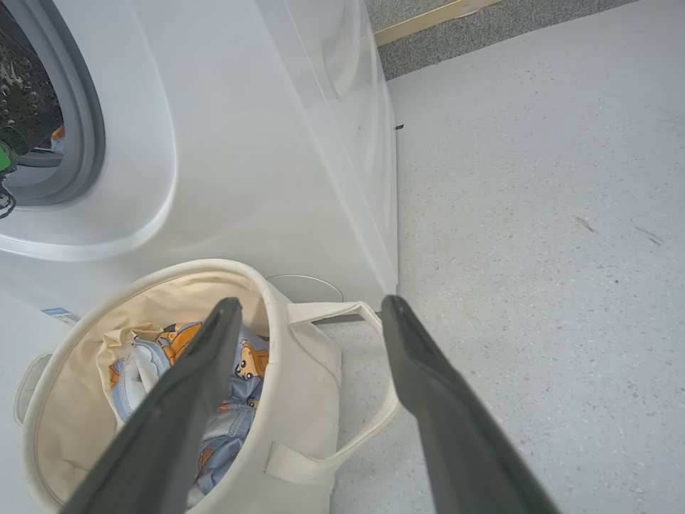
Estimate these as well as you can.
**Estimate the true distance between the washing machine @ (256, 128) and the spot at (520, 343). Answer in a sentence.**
The actual distance between the washing machine @ (256, 128) and the spot at (520, 343) is close to 374 millimeters.

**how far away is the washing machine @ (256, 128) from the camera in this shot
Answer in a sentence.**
From the viewpoint of this photo, the washing machine @ (256, 128) is 249 millimeters away.

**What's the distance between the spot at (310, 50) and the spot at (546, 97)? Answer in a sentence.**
The spot at (310, 50) and the spot at (546, 97) sit about 563 millimeters from each other.

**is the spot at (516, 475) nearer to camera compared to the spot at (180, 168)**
Yes.

